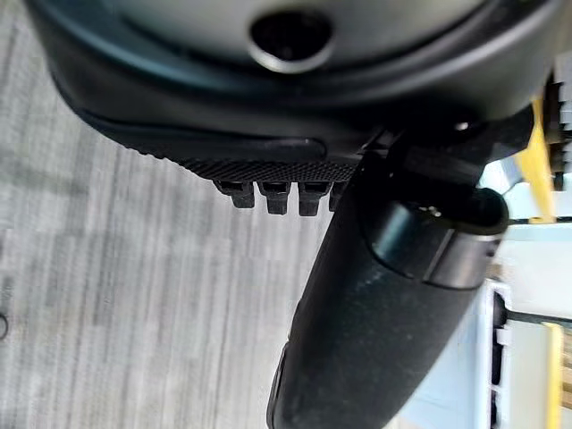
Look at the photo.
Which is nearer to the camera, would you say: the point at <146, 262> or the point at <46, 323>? The point at <46, 323>.
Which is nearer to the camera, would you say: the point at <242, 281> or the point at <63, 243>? The point at <63, 243>.
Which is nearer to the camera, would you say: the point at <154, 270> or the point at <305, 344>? The point at <305, 344>.
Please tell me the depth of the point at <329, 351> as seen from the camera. Around 76 mm.
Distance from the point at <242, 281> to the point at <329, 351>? Around 692 mm.
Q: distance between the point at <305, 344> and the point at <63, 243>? Around 584 mm.
